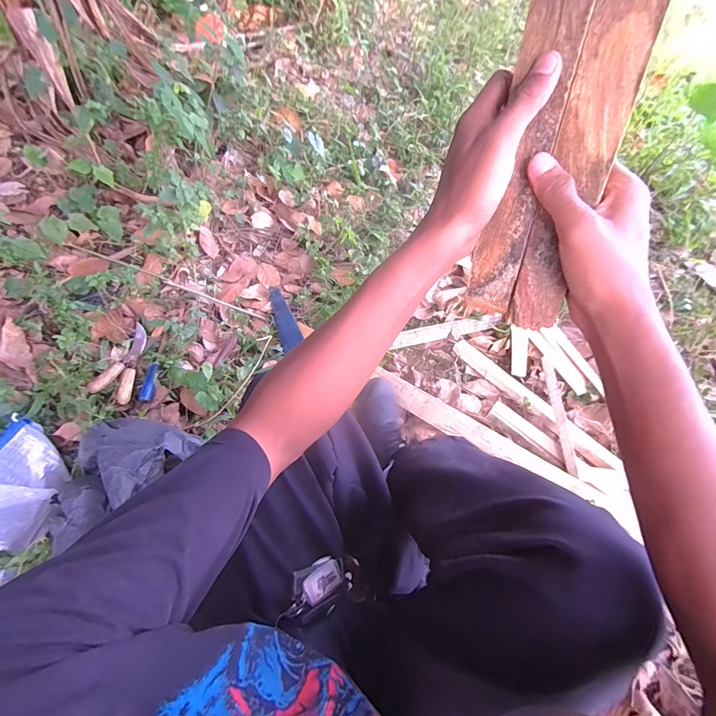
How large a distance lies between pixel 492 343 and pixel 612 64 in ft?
2.697

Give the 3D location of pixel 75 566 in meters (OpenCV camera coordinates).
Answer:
(-0.171, 0.126, 0.214)

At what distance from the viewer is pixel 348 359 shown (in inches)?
12.14

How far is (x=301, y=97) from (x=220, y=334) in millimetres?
1246

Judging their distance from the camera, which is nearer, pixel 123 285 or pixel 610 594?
pixel 610 594

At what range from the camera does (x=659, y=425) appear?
22.4cm

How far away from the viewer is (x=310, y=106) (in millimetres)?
1503

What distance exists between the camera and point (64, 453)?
2.308ft

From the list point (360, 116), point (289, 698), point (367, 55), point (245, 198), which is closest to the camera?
point (289, 698)

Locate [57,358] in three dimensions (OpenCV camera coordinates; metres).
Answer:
(-0.653, 0.002, 0.770)

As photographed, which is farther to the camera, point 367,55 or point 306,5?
point 367,55

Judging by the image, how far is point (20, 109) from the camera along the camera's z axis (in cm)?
100.0

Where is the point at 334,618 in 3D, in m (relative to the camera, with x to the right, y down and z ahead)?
(-0.031, 0.345, 0.468)

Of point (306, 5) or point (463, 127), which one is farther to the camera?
point (306, 5)

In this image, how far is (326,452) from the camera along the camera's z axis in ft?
1.554

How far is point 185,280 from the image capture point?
100.0 centimetres

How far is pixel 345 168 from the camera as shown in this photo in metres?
1.419

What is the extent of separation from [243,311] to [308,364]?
77.8 centimetres

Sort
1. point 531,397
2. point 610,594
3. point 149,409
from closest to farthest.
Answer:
1. point 610,594
2. point 149,409
3. point 531,397

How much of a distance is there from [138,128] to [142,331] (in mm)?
709

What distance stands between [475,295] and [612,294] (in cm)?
10.2

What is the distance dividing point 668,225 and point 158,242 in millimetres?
1575

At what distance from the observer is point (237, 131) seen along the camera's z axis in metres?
1.189
